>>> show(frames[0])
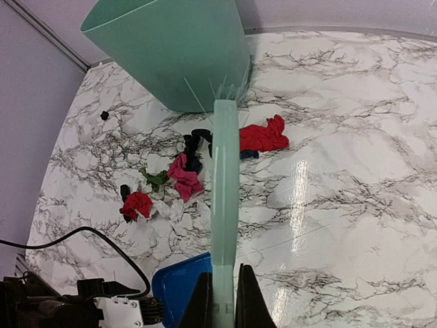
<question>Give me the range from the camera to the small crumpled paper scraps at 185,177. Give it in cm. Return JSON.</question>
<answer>{"value_cm": 38.0}</answer>
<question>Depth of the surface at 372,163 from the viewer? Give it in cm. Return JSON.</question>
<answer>{"value_cm": 31.0}</answer>
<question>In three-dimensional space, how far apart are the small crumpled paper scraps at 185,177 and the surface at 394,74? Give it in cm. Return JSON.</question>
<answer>{"value_cm": 44.3}</answer>
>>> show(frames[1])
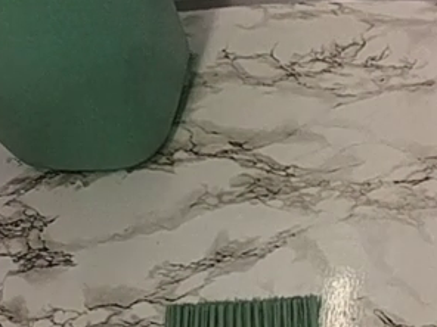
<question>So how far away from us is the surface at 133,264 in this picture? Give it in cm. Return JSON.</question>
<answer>{"value_cm": 41.6}</answer>
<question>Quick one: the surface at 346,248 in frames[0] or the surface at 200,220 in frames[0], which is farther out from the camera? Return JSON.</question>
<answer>{"value": "surface at 200,220 in frames[0]"}</answer>
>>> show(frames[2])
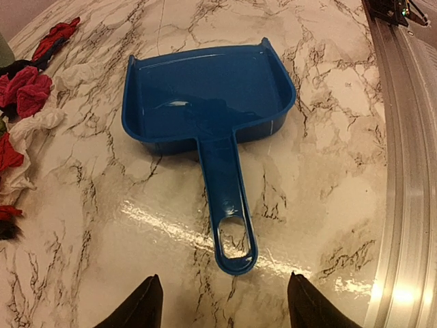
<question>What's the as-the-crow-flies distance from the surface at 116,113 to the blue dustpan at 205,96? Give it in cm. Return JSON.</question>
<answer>{"value_cm": 7.4}</answer>
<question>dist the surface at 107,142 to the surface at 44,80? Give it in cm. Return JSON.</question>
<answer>{"value_cm": 13.0}</answer>
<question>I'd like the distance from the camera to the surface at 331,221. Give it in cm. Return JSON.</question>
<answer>{"value_cm": 12.3}</answer>
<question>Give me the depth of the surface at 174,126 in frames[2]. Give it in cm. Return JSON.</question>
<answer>{"value_cm": 15.7}</answer>
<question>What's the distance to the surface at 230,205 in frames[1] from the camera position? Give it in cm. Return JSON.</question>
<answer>{"value_cm": 42.3}</answer>
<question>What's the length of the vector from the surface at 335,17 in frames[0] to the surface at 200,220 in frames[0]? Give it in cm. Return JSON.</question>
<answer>{"value_cm": 51.8}</answer>
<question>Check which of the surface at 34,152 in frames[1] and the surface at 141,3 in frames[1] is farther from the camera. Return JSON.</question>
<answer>{"value": "surface at 34,152 in frames[1]"}</answer>
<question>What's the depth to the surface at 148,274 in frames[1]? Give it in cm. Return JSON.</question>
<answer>{"value_cm": 40.7}</answer>
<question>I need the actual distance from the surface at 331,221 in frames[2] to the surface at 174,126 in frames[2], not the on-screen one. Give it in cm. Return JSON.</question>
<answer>{"value_cm": 12.0}</answer>
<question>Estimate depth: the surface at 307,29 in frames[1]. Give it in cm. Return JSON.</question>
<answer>{"value_cm": 51.3}</answer>
